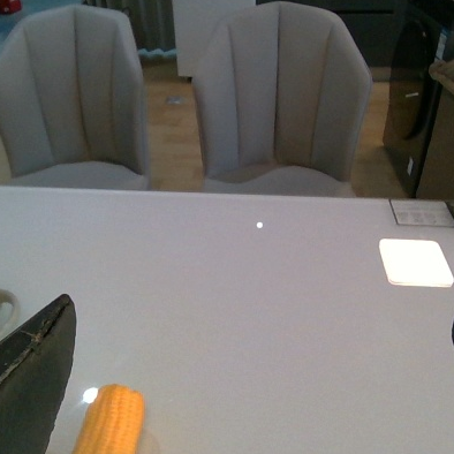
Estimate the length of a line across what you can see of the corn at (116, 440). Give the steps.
Real span ≈ 4.8 cm
Edge pixels: (81, 430), (136, 446)
Apparent span = √((136 - 81)² + (446 - 430)²) = 57 px
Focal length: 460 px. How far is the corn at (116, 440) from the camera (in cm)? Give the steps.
Depth = focal length · real span / apparent span = 460 · 4.8 / 57 = 38.7 cm
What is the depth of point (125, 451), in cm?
37.4
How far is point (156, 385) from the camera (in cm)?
47.7
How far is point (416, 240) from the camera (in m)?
0.70
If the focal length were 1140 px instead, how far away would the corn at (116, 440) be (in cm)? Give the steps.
Depth = focal length · real span / apparent span = 1140 · 4.8 / 57 = 96.0 cm
